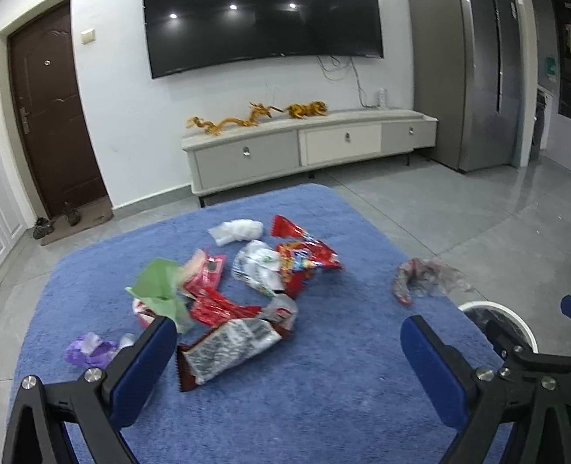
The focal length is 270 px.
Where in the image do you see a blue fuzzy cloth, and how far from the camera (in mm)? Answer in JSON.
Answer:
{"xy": [293, 402], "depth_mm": 193}

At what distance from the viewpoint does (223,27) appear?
1.174m

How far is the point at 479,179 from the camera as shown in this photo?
1671 millimetres

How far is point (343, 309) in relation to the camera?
27.5cm

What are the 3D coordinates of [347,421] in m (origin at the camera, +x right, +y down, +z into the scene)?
(0.050, 0.152, 0.172)

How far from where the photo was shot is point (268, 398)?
0.198 meters

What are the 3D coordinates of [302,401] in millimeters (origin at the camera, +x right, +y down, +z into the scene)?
(14, 143, 193)

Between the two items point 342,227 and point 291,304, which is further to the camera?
point 342,227

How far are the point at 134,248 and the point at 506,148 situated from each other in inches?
109.76

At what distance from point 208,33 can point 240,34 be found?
0.183 metres

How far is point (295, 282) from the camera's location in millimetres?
289

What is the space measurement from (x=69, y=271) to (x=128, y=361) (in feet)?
1.525

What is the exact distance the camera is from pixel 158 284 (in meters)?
0.240

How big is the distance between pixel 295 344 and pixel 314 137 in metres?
1.442

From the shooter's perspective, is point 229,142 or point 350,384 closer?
point 350,384

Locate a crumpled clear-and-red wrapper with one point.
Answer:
[421, 278]

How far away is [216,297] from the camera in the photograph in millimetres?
269

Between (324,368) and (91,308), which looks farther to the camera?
(91,308)

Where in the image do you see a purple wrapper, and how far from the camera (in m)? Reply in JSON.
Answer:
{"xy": [85, 348], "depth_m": 0.189}

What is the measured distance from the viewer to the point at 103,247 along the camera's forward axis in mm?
427
